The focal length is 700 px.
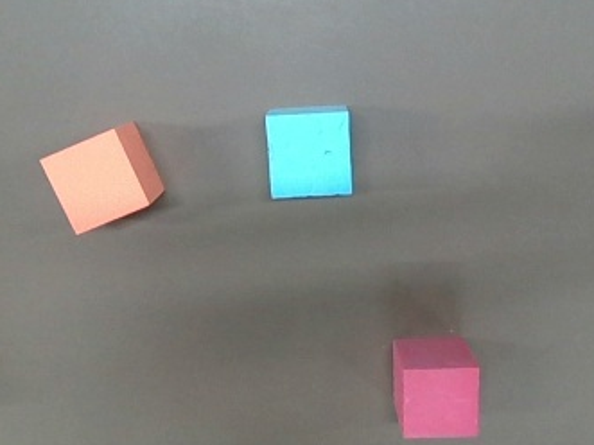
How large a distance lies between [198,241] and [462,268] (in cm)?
21.7

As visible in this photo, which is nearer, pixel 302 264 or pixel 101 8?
pixel 101 8

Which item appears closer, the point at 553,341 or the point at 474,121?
the point at 474,121

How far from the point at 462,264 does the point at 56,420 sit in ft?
1.232

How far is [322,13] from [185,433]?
37.3cm

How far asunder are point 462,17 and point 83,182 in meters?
0.307

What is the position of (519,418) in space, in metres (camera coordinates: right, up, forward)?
(0.193, -0.171, 0.607)

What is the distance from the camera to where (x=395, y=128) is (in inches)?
21.50

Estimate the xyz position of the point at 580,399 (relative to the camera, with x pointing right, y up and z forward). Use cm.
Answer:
(24.5, -15.2, 60.3)

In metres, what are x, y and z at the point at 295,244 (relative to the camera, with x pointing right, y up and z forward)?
(-0.002, -0.018, 0.570)

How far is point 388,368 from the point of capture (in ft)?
1.955

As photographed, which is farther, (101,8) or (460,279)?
(460,279)

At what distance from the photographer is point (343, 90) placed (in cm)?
53.9

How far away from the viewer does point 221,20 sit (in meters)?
0.526

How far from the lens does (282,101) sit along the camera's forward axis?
1.775ft

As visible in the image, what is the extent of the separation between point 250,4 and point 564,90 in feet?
0.824

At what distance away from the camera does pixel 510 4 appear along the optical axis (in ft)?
1.716

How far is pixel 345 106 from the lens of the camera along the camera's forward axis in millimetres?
542

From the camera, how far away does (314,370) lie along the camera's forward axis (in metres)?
0.597

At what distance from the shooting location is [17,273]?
0.576 m

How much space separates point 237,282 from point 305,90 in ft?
0.546
